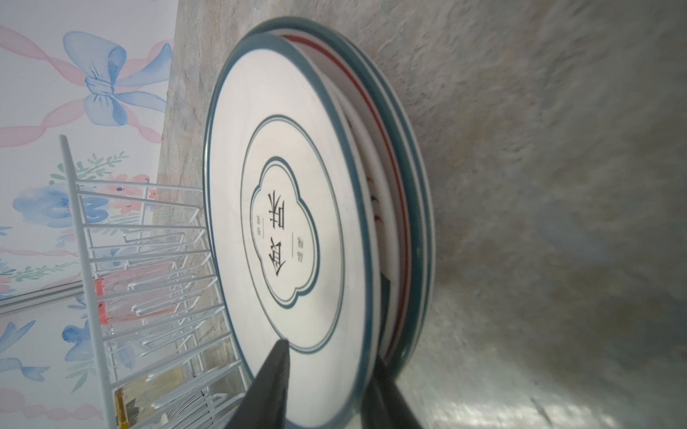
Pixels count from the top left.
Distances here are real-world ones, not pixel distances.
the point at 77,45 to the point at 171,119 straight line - 0.123 m.
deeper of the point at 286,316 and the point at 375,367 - The point at 286,316.
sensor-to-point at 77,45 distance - 0.281 m.
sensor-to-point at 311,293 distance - 0.115 m.
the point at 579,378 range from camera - 0.083 m.
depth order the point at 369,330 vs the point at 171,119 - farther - The point at 171,119.
